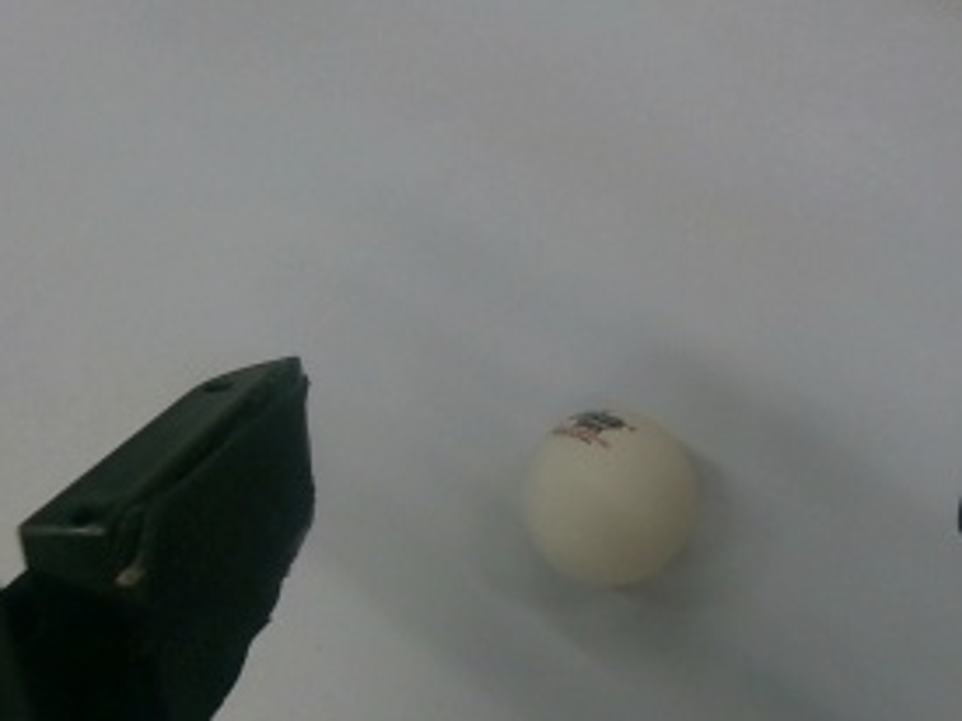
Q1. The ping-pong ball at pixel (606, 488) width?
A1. roughly 0.037m

